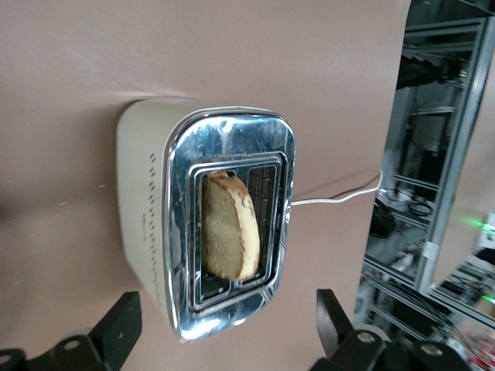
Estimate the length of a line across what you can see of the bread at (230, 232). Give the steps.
Real size ≈ 10.0 cm
Endpoints: (230, 280), (231, 175)
Apparent size = sqrt((231 - 230)^2 + (280 - 175)^2) = 105 px
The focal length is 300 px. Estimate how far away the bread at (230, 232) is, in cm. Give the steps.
Distance from the camera = focal length * real size / apparent size = 300 * 10.0 / 105 = 28.6 cm
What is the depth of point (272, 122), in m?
0.301
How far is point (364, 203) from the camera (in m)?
0.808
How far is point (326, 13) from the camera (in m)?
0.543
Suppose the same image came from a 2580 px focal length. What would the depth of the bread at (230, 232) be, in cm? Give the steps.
Distance from the camera = focal length * real size / apparent size = 2580 * 10.0 / 105 = 245.7 cm
